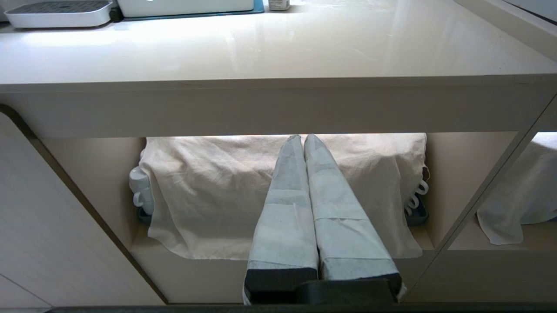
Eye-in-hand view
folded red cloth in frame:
no
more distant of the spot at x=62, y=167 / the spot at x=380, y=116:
spot at x=62, y=167
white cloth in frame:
yes
